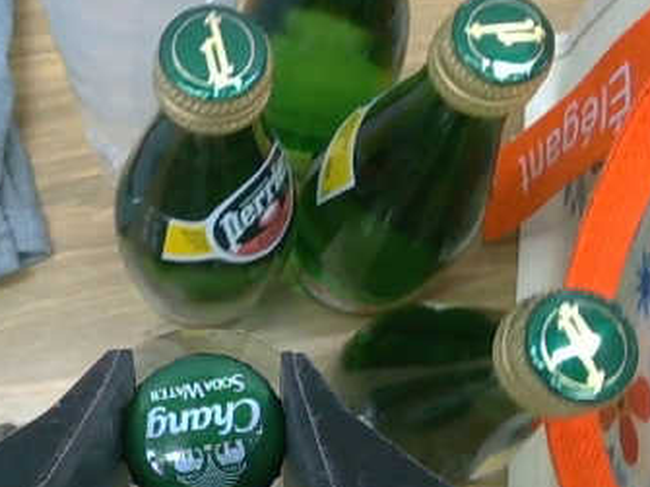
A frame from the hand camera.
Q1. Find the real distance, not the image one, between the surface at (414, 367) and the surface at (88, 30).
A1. about 0.140 meters

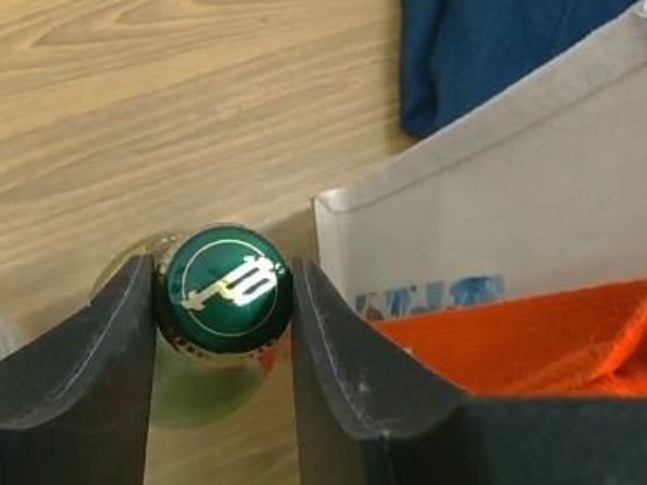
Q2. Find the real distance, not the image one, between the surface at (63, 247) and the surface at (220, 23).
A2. about 0.152 meters

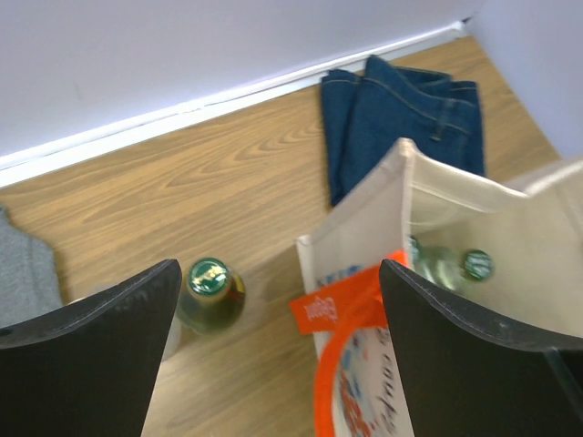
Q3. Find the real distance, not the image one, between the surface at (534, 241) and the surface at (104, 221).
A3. about 0.422 meters

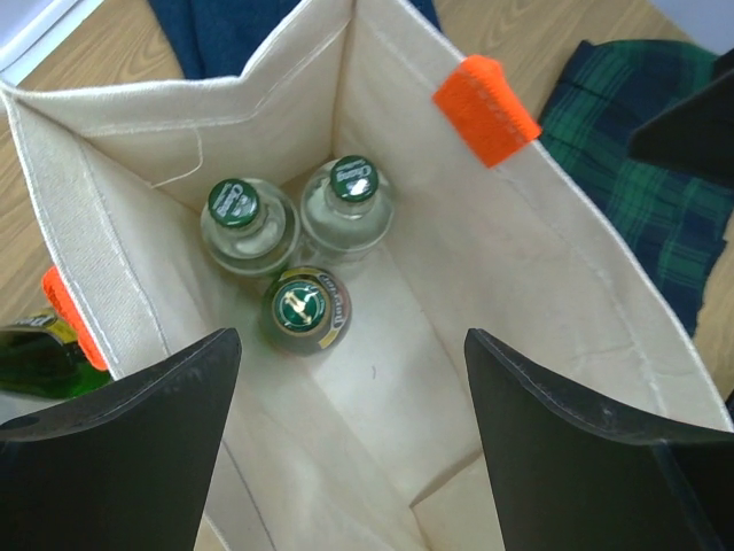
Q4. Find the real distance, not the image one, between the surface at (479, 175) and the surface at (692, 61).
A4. about 0.403 meters

